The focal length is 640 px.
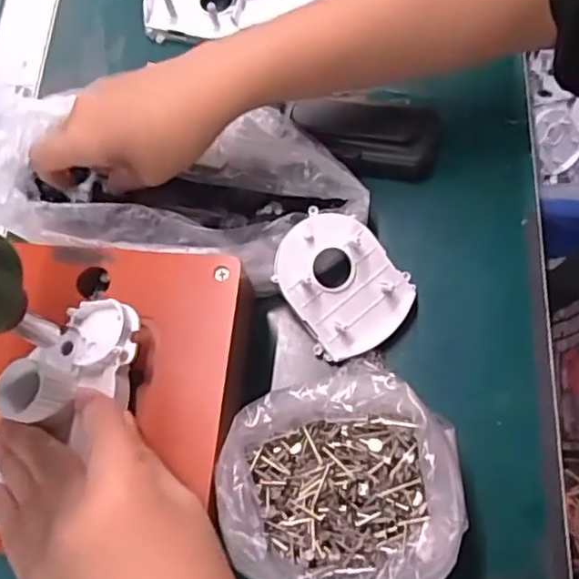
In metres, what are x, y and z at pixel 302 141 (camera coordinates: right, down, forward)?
(0.009, -0.093, 0.399)

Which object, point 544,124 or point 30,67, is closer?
point 30,67

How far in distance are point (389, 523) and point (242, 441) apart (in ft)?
0.253

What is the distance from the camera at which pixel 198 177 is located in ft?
1.354

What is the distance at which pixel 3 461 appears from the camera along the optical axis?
0.294 m

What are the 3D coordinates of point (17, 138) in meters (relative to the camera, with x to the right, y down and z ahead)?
(-0.164, -0.092, 0.400)

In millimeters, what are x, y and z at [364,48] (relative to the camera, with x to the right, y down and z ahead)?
(42, -133, 347)

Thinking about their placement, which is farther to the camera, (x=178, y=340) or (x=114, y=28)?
(x=114, y=28)

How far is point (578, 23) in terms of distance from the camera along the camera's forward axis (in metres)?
0.305

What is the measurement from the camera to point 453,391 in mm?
372

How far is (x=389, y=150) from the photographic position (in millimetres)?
406

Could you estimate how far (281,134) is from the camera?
40.4cm

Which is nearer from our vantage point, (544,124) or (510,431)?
(510,431)

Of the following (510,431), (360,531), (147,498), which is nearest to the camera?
(147,498)

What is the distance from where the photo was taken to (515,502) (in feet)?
1.127

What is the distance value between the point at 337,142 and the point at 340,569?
0.255m

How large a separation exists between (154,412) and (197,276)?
0.072 meters

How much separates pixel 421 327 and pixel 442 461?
0.401 ft

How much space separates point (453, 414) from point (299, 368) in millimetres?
96

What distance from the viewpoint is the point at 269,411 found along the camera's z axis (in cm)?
30.1

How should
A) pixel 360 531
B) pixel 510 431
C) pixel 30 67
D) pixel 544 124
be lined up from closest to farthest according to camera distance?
pixel 360 531
pixel 510 431
pixel 30 67
pixel 544 124

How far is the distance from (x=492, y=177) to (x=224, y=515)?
26.8 cm

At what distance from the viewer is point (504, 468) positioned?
1.154 feet
